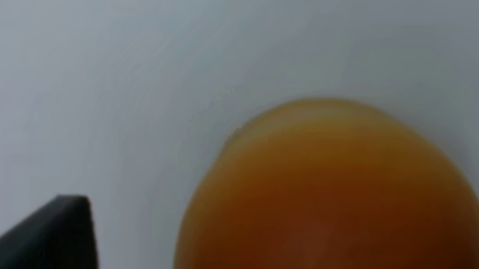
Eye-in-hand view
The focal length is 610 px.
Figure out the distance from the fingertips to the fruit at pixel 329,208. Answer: 0.4cm.
